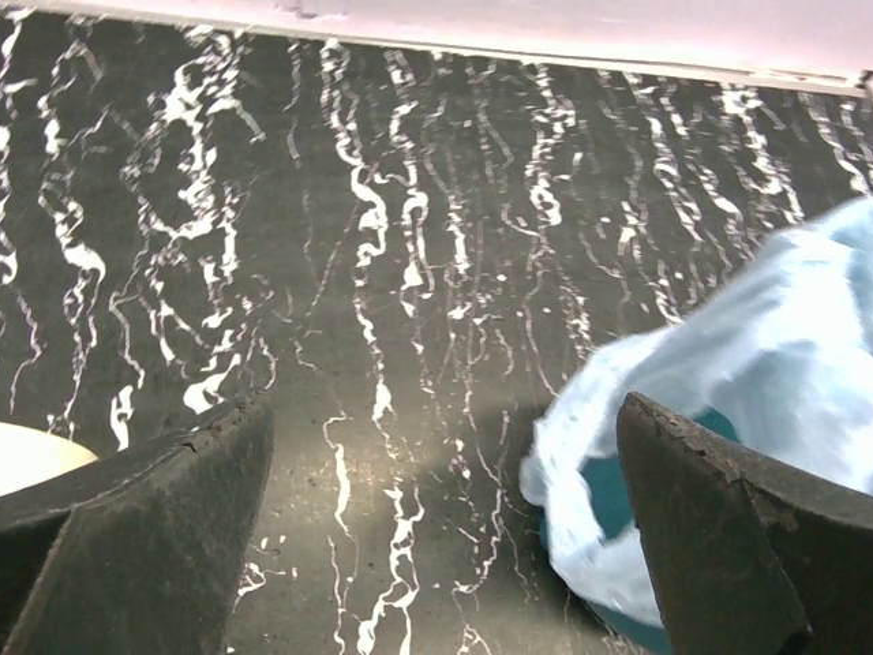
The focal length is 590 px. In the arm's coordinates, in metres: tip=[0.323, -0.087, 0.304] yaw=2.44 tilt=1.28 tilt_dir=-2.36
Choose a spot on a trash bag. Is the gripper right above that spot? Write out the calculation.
Trash bag: pixel (860, 355)
Going straight down, the gripper lands at: (324, 511)
Offset right in the image ≈ 0.145 m
Offset up in the image ≈ 0.028 m
Image right, in the arm's axes = (cos(yaw), sin(yaw)) = (cos(2.44), sin(2.44)) = (-0.764, 0.645)
Image up, in the arm's axes = (-sin(yaw), cos(yaw)) = (-0.645, -0.764)
Move = offset right * image right + offset up * image up = 0.145 * (-0.764, 0.645) + 0.028 * (-0.645, -0.764) = (-0.129, 0.072) m
Goal = tip + move = (0.323, -0.087) + (-0.129, 0.072) = (0.194, -0.015) m
Length of the move = sqrt((-0.129)^2 + 0.072^2) = 0.148 m
Lined up (within 0.02 m)? 0.148 >= 0.02, so no
